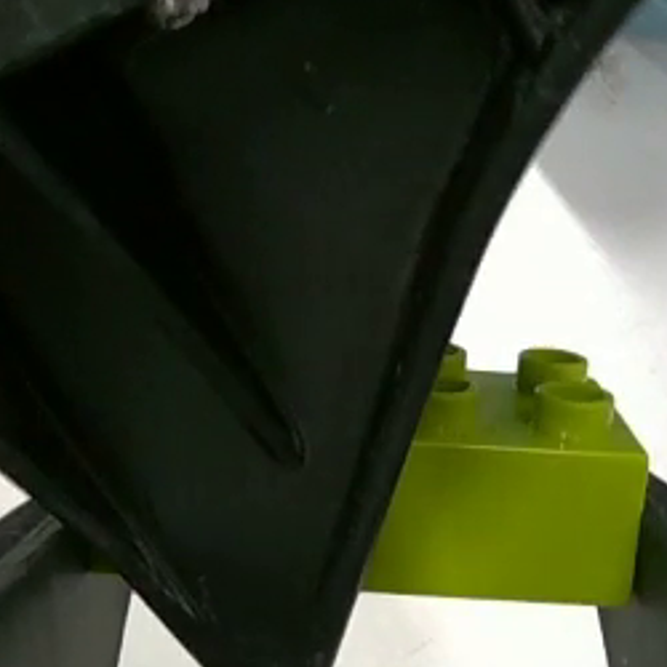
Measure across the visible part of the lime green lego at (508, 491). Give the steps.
True size: about 2.9 cm
Edges: (502, 599), (515, 375)
Apparent size = sqrt((515 - 502)^2 + (599 - 375)^2) = 224 px
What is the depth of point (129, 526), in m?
0.111
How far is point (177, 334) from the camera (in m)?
0.097
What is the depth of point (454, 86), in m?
0.087
